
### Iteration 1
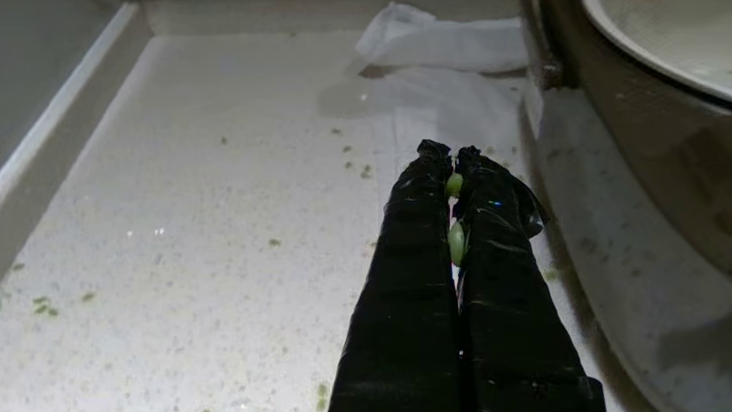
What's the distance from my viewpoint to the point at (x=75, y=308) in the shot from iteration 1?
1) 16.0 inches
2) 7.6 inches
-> 1

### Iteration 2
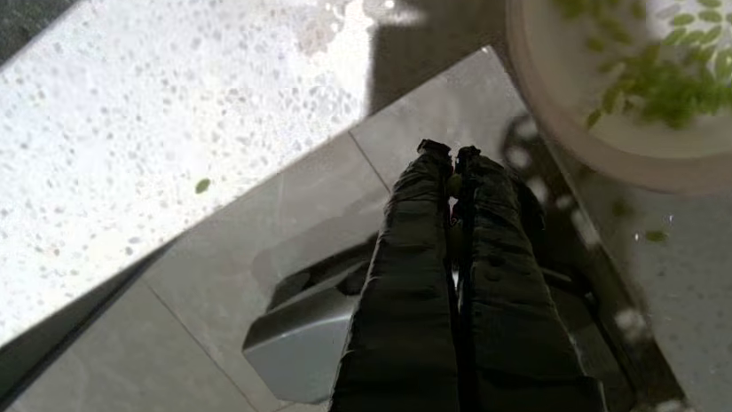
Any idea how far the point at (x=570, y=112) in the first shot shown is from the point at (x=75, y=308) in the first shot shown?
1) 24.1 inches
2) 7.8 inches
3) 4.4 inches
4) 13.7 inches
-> 4
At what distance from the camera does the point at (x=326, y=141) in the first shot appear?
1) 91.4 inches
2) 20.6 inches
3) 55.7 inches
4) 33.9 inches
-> 2
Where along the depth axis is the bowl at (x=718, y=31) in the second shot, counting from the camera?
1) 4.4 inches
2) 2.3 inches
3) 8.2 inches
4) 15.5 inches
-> 3
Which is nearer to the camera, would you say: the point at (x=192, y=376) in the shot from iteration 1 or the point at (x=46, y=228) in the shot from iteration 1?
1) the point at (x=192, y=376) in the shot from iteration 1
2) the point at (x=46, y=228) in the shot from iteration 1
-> 1
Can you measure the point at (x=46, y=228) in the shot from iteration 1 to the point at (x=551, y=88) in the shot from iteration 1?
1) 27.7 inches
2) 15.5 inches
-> 2
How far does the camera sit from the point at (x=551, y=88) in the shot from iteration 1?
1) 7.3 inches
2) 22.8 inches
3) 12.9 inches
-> 3
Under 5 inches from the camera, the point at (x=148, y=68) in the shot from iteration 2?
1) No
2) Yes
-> 1
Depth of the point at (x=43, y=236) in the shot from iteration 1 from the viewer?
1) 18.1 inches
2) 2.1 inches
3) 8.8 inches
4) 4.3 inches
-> 1
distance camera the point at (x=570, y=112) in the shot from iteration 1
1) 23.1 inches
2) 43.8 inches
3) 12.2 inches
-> 3
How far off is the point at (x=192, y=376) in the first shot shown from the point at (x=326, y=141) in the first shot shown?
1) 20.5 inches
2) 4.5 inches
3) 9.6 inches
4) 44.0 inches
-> 3
